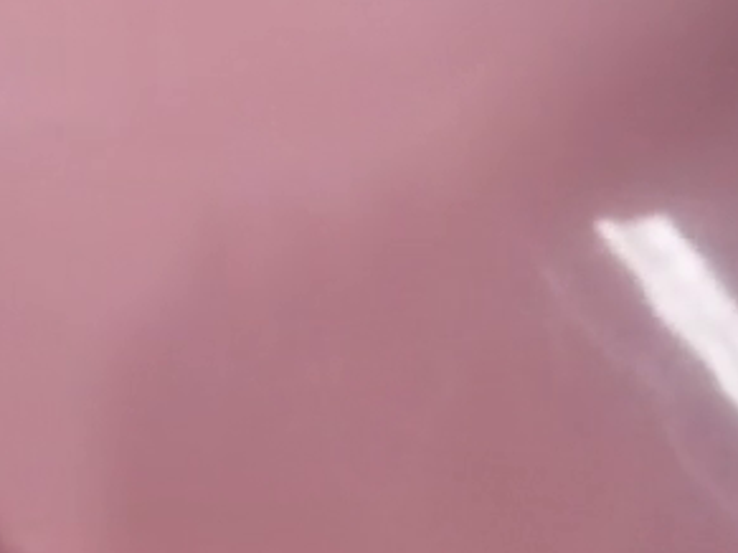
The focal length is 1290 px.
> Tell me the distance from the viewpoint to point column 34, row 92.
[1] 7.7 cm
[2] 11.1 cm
[1] 7.7 cm
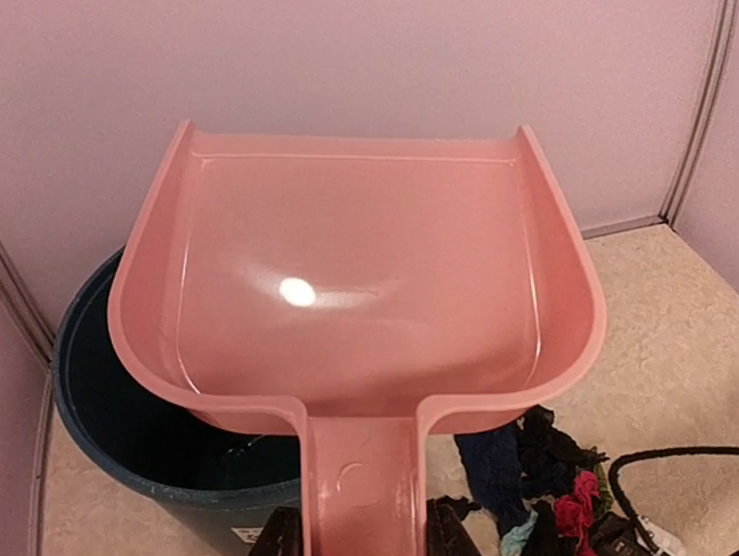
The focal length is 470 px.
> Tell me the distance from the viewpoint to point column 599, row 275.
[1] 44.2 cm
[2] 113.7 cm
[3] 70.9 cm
[3] 70.9 cm
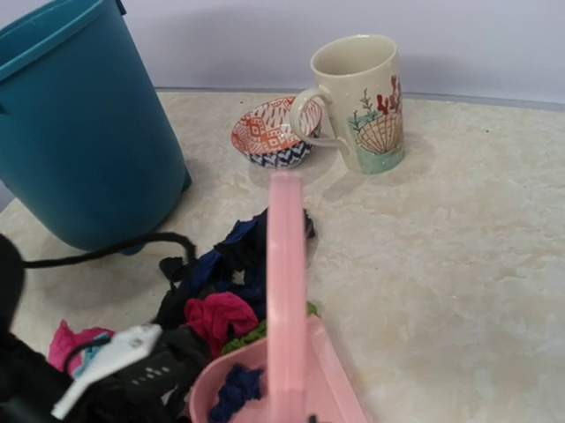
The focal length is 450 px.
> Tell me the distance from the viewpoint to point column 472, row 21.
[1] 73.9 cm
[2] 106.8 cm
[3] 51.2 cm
[3] 51.2 cm
